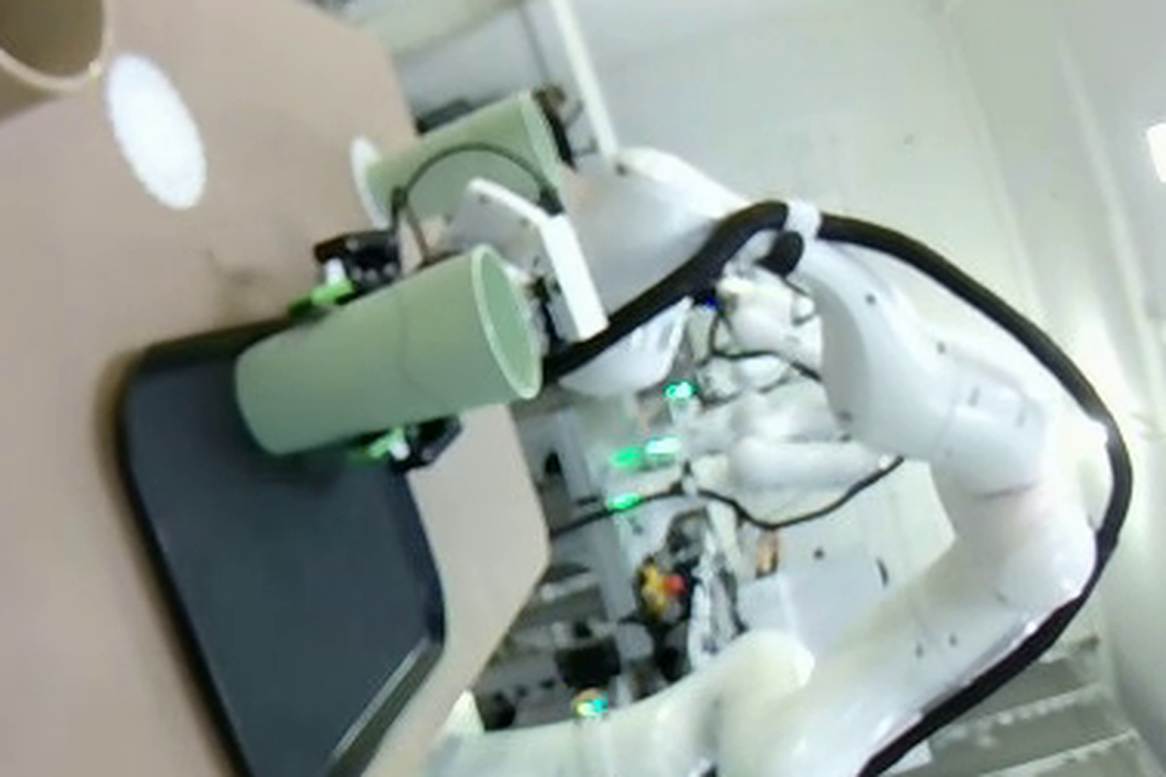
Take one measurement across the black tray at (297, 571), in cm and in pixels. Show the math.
Physical span ≈ 26.3 cm
Edge pixels: (207, 334), (371, 757)
Span in pixels = √((371 - 207)² + (757 - 334)²) = 454 px
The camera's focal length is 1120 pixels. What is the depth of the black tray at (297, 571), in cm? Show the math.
Depth = focal length × physical span / span in pixels = 1120 × 26.3 / 454 = 64.9 cm
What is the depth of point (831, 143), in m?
4.494
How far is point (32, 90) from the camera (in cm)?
24.2
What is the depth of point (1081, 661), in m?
4.865
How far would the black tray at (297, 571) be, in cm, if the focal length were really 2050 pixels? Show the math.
Depth = focal length × physical span / span in pixels = 2050 × 26.3 / 454 = 118.8 cm
